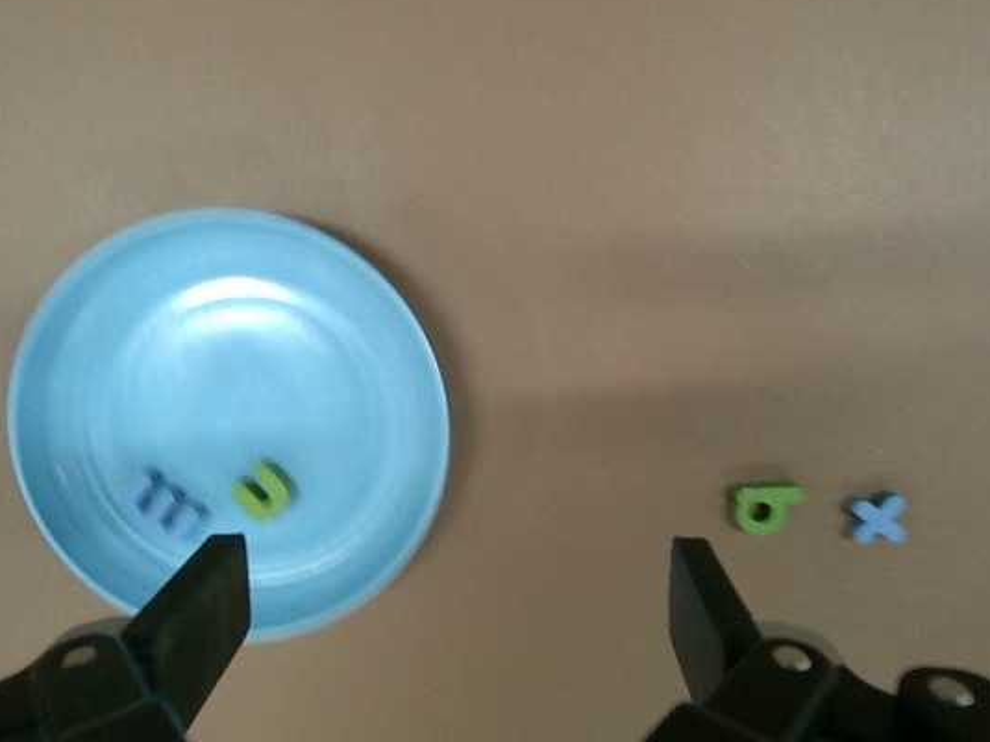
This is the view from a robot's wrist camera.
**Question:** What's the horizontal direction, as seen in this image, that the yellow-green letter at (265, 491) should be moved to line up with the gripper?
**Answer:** Right

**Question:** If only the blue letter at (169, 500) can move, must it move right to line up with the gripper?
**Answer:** Yes

